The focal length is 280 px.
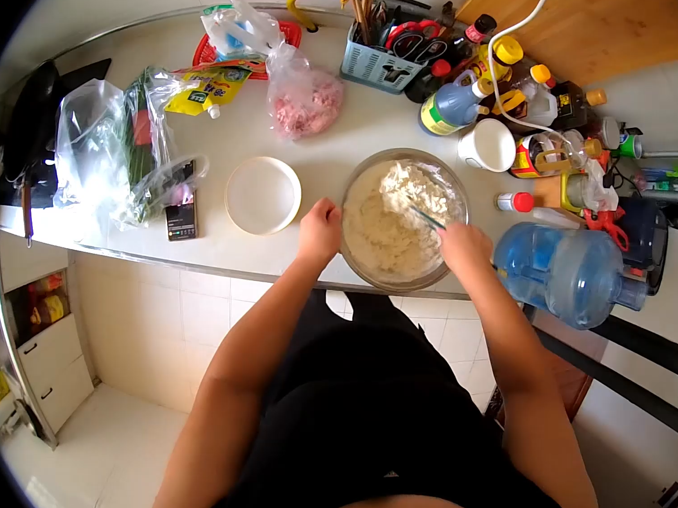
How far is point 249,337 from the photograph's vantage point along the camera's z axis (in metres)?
0.31

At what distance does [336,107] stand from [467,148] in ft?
0.98

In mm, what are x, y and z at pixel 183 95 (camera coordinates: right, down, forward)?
(-288, -278, 375)

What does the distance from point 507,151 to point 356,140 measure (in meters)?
0.32

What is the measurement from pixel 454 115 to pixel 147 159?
590 millimetres

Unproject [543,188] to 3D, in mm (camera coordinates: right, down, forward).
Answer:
(511, -169, 541)

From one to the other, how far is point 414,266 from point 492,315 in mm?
209

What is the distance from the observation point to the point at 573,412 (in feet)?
6.66

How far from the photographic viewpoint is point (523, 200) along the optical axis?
474 millimetres

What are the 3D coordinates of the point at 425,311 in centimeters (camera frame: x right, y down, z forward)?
(47.9, 32.3, 145.9)

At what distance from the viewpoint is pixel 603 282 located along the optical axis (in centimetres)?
31.6

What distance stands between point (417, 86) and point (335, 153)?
0.22 metres

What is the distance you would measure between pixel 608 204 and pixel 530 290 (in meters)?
0.32

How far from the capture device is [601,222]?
45.7 centimetres

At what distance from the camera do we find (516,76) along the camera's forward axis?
1.201 feet

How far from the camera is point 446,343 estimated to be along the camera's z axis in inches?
60.43

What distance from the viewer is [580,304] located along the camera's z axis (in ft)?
1.10

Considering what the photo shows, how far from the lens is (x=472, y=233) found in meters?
0.40
